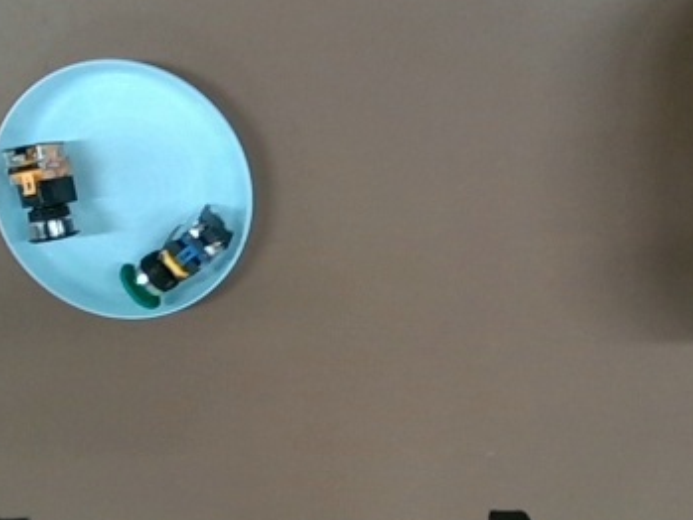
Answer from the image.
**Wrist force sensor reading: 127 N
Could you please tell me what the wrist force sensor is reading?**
It reads 127 N.

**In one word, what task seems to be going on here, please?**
Sorting

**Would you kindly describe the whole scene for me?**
A round, light blue plate sits on a plain brownish surface toward the left of the view. On it are two small parts that look like electrical push-button switches, one of them with a green cap. The rest of the surface is mostly empty, with a soft shadow on the right.

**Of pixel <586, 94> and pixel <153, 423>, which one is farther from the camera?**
Pixel <153, 423> is deeper.

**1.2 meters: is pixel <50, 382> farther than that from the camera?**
no

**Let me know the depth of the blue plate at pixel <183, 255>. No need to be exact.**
About 0.52 meters.

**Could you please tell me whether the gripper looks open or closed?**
It appears to be open, as the dark tips at the bottom edge are far apart.

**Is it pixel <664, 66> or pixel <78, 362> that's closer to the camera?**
Pixel <664, 66>, by the look of it.

